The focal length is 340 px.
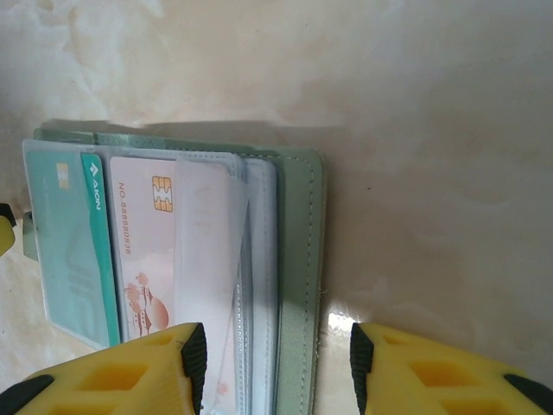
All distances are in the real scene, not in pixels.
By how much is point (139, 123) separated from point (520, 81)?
12.0 cm

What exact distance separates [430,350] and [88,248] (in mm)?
132

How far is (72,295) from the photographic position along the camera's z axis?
0.156m

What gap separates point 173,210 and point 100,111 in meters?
0.067

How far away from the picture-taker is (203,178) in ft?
0.325

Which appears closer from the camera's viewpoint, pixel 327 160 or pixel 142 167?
pixel 327 160

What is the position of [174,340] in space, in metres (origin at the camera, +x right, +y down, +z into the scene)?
(-0.024, 0.030, 0.079)

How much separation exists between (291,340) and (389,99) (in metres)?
0.078

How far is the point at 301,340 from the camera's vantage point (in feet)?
0.355

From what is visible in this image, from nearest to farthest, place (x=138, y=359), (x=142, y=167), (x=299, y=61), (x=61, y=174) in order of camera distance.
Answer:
(x=138, y=359) → (x=299, y=61) → (x=142, y=167) → (x=61, y=174)

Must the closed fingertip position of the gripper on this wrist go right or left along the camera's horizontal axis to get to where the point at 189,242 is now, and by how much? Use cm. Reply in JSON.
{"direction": "left", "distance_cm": 2.8}

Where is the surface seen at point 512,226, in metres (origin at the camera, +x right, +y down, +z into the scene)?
(0.051, 0.003, 0.073)

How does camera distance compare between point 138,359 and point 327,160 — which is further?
point 327,160

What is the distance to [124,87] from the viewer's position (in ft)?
0.430

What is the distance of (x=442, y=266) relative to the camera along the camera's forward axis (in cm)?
8.2

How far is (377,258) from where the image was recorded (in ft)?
0.297

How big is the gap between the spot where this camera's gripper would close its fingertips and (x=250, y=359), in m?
0.023

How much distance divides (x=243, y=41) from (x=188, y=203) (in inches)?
2.00

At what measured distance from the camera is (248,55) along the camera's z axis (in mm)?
100

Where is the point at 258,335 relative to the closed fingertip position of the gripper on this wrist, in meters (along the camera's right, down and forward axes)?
(-0.006, 0.004, 0.014)

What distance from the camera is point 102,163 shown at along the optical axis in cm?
12.6

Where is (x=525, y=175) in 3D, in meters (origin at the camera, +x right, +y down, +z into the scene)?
(0.052, -0.008, 0.070)

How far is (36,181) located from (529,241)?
183mm

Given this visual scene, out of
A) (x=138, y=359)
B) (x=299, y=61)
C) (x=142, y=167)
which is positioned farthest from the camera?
(x=142, y=167)

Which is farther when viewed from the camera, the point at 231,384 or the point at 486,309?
the point at 231,384

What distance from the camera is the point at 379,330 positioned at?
0.272 ft

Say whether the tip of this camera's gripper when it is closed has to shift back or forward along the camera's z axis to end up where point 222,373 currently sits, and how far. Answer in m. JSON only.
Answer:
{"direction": "forward", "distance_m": 0.021}
